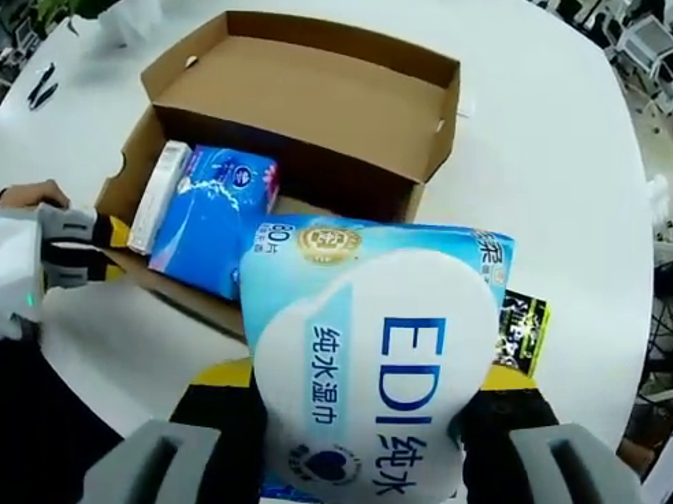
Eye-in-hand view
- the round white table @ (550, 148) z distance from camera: 323 millimetres.
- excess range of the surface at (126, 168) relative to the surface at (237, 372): 142 millimetres.
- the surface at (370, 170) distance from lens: 223 millimetres.
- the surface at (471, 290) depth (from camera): 74 millimetres.
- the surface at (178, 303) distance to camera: 282 millimetres.
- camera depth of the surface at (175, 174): 246 millimetres.
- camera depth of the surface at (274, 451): 83 millimetres.
